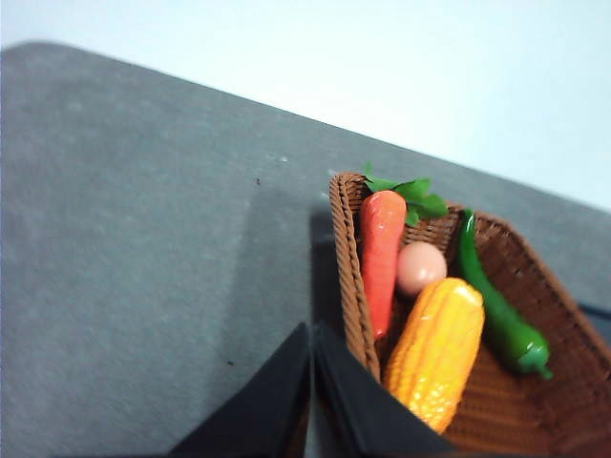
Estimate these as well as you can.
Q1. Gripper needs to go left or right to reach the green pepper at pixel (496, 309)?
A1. Right!

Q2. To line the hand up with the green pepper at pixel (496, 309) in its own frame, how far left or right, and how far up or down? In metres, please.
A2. You'd move 0.145 metres to the right and 0.109 metres down.

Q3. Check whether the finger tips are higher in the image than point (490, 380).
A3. Yes.

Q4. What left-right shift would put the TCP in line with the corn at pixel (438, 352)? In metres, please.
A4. That's 0.071 metres to the right.

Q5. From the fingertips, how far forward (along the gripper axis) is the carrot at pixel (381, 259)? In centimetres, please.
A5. Around 20.1 centimetres forward.

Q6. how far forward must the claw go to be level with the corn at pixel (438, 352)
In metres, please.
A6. About 0.104 metres along the axis.

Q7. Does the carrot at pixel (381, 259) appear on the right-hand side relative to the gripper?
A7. Yes

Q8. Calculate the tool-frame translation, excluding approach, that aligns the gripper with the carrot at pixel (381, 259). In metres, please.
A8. To center the carrot at pixel (381, 259) on the tool axis, the gripper moves 0.052 metres to the right and 0.068 metres down.

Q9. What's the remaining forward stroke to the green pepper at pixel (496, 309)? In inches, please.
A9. Approx. 7.7 inches.

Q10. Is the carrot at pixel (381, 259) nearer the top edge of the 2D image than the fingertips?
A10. Yes.

